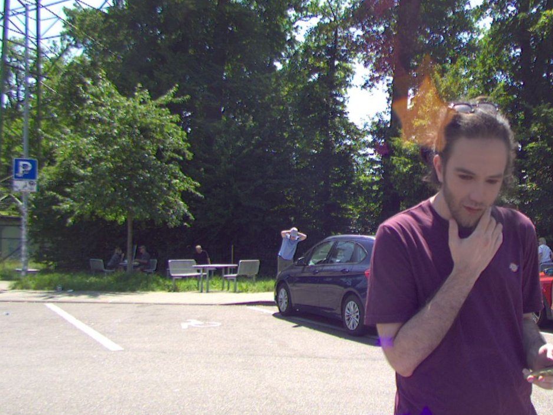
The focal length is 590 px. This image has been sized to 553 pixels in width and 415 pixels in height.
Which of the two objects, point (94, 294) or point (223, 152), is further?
point (223, 152)

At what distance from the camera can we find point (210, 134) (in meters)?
29.2

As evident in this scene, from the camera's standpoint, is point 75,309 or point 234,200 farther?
point 234,200

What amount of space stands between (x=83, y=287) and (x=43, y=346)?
9.22 meters

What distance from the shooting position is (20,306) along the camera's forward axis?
13.9 m

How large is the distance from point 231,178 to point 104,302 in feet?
41.2

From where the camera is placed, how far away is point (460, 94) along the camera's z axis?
1.49 m

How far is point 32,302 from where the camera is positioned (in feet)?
48.5

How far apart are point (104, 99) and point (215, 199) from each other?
8247mm

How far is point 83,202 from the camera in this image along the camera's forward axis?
18.4m

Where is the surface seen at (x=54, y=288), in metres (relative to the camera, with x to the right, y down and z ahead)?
(-6.09, 2.23, 17.78)

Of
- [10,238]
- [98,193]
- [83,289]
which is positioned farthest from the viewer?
[10,238]

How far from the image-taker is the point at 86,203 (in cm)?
1909

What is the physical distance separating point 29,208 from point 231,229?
10272 mm

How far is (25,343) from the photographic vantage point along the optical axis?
29.2 feet

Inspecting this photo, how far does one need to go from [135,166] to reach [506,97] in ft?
59.6

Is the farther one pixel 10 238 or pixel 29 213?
pixel 10 238

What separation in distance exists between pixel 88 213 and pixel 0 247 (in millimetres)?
23950

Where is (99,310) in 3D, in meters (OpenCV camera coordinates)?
(-3.58, 2.07, 12.96)

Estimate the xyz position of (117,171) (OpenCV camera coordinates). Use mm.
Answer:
(-4721, -1033, 19233)

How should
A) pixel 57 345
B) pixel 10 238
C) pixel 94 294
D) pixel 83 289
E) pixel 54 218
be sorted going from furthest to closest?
pixel 10 238 > pixel 54 218 > pixel 83 289 > pixel 94 294 > pixel 57 345

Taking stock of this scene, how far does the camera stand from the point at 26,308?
1349 cm

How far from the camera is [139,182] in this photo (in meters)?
18.7
